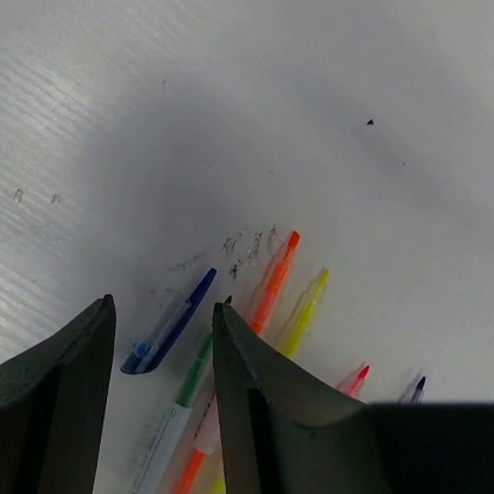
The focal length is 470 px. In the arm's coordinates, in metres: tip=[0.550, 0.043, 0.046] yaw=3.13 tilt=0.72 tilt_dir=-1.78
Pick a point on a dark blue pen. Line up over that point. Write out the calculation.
Dark blue pen: at (201, 289)
Going straight down, the gripper lands at: (154, 290)
Error right in the picture ≈ 0.017 m
Error up in the picture ≈ 0.000 m
Picture right, in the arm's axes = (cos(yaw), sin(yaw)) = (cos(3.13), sin(3.13)) = (-1.000, 0.012)
Picture up, in the arm's axes = (-sin(yaw), cos(yaw)) = (-0.012, -1.000)
Move = error right × picture right + error up × picture up = 0.017 × (-1.000, 0.012) + 0.000 × (-0.012, -1.000) = (-0.017, 0.000) m
New position = tip + move = (0.550, 0.043) + (-0.017, 0.000) = (0.533, 0.043) m
Length of the move = √((-0.017)² + 0.000²) = 0.017 m
Lined up to begin with (within 0.02 m)? 0.017 < 0.02, so yes
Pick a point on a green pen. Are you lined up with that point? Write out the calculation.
Green pen: at (158, 457)
Going straight down, the gripper lands at: (154, 290)
Error right in the picture ≈ 0.001 m
Error up in the picture ≈ -0.069 m
Picture right, in the arm's axes = (cos(yaw), sin(yaw)) = (cos(3.13), sin(3.13)) = (-1.000, 0.012)
Picture up, in the arm's axes = (-sin(yaw), cos(yaw)) = (-0.012, -1.000)
Move = error right × picture right + error up × picture up = 0.001 × (-1.000, 0.012) + (-0.069) × (-0.012, -1.000) = (0.000, 0.069) m
New position = tip + move = (0.550, 0.043) + (0.000, 0.069) = (0.550, 0.112) m
Length of the move = √(0.000² + 0.069²) = 0.069 m
Lined up (within 0.02 m)? 0.069 ≥ 0.02, so no
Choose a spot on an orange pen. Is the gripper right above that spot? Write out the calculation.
Orange pen: at (209, 438)
Going straight down, the gripper lands at: (154, 290)
Error right in the picture ≈ 0.022 m
Error up in the picture ≈ -0.061 m
Picture right, in the arm's axes = (cos(yaw), sin(yaw)) = (cos(3.13), sin(3.13)) = (-1.000, 0.012)
Picture up, in the arm's axes = (-sin(yaw), cos(yaw)) = (-0.012, -1.000)
Move = error right × picture right + error up × picture up = 0.022 × (-1.000, 0.012) + (-0.061) × (-0.012, -1.000) = (-0.021, 0.061) m
New position = tip + move = (0.550, 0.043) + (-0.021, 0.061) = (0.529, 0.104) m
Length of the move = √((-0.021)² + 0.061²) = 0.065 m
Lined up (within 0.02 m)? 0.065 ≥ 0.02, so no
